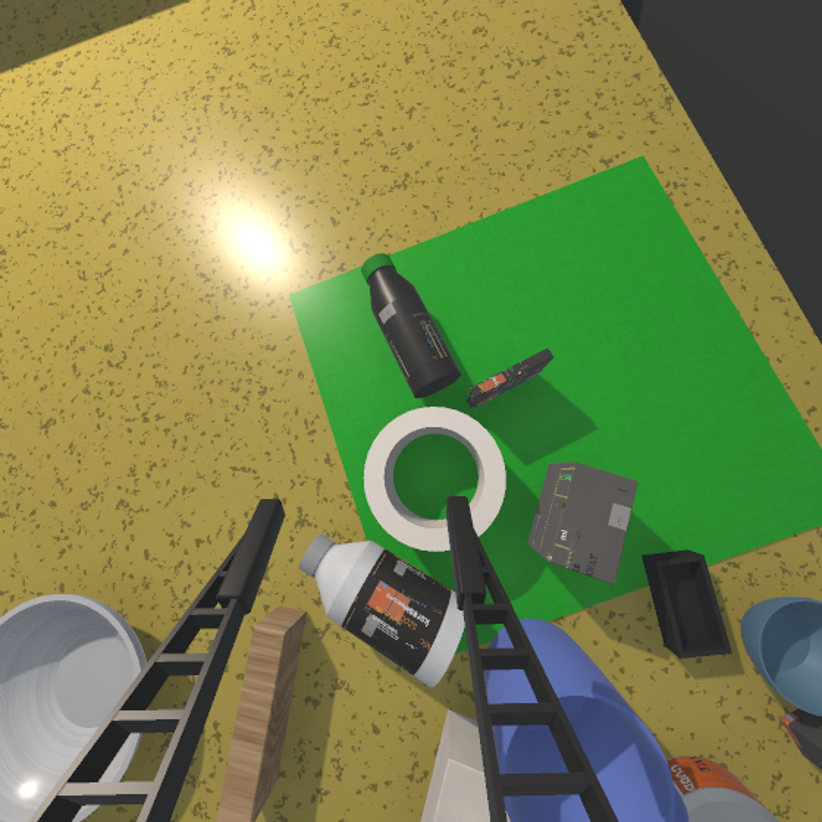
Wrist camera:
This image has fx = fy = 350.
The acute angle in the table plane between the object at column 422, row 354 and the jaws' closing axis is 65°.
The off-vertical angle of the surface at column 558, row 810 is 1°.
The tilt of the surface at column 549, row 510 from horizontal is 90°.
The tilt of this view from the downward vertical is 11°.
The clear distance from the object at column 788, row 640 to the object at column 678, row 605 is 1.1 cm.
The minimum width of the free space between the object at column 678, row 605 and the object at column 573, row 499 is 4.6 cm.
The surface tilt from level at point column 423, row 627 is 17°.
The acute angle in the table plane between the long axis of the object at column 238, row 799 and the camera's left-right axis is 82°.
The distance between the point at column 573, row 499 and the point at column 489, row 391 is 9.6 cm.
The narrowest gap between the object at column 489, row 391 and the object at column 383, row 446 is 1.4 cm.
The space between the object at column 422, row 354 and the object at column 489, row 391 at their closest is 2.0 cm.
